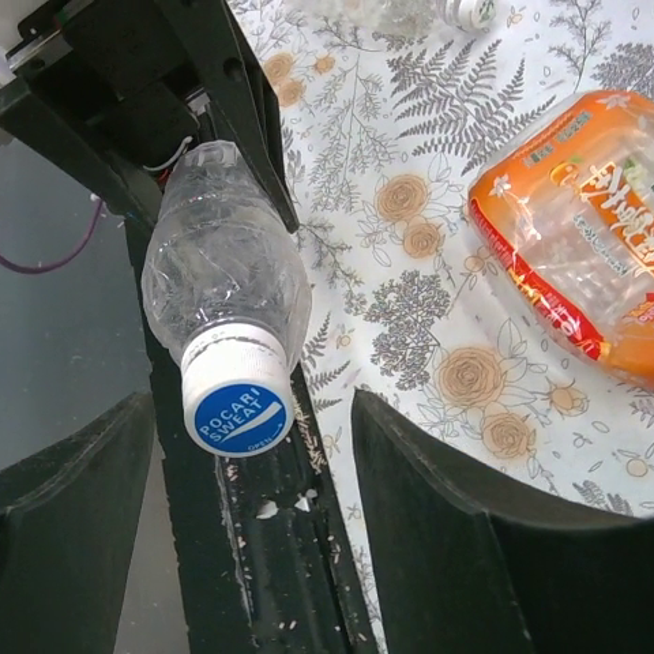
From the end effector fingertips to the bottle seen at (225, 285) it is 0.042 metres.
